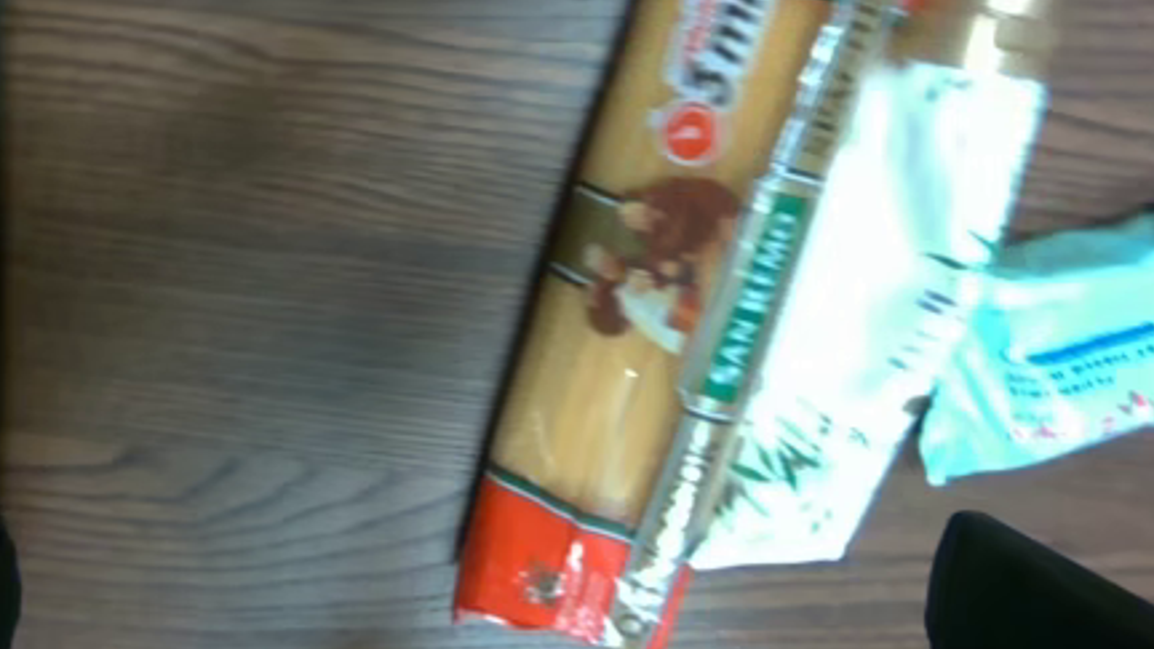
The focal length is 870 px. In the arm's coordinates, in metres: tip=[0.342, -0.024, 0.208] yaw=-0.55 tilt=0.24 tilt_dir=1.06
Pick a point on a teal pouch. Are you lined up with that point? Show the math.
Teal pouch: at (1115, 343)
Spot straight below the gripper: (461, 217)
Offset right in the image ≈ 0.216 m
Offset up in the image ≈ -0.035 m
Image right, in the arm's axes = (cos(yaw), sin(yaw)) = (cos(-0.55), sin(-0.55)) = (0.853, -0.523)
Image up, in the arm's axes = (-sin(yaw), cos(yaw)) = (0.523, 0.853)
Move = offset right * image right + offset up * image up = 0.216 * (0.853, -0.523) + (-0.035) * (0.523, 0.853) = (0.166, -0.143) m
New position = tip + move = (0.342, -0.024) + (0.166, -0.143) = (0.508, -0.167) m
Distance to move = sqrt(0.166^2 + (-0.143)^2) = 0.219 m
Lined up (within 0.02 m)? 0.219 >= 0.02, so no
